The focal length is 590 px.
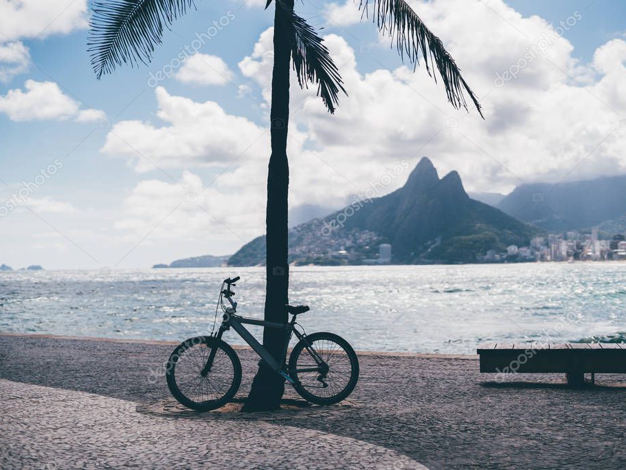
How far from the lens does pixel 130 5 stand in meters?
7.69

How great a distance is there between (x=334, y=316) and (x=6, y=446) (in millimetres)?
36550

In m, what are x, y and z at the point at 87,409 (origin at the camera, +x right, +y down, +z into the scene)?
(-2.50, 1.94, 6.65)

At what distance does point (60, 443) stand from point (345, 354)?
3202mm

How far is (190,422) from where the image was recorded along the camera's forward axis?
6084mm

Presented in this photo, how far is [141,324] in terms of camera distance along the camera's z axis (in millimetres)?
36178

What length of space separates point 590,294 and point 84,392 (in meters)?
66.4

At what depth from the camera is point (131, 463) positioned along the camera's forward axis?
4658mm

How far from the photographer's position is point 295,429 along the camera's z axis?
5.73m

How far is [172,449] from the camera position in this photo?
5007 mm

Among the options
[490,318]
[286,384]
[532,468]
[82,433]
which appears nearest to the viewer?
[532,468]

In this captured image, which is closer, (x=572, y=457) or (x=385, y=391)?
(x=572, y=457)

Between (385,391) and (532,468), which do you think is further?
(385,391)

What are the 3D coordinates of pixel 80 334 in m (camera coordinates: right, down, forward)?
(-11.76, 5.00, 30.24)

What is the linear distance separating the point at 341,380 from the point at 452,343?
54.9 feet

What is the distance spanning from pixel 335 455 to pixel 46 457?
2.34 metres

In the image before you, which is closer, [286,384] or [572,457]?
[572,457]

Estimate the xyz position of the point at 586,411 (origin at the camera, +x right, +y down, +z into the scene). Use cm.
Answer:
(306, 197, 655)

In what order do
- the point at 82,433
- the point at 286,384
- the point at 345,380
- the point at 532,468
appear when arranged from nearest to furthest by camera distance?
the point at 532,468 < the point at 82,433 < the point at 345,380 < the point at 286,384

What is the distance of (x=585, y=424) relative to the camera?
19.4ft

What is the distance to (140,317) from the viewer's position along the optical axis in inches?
1646

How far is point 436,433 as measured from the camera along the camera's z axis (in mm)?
5640

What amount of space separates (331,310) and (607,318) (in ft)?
65.8
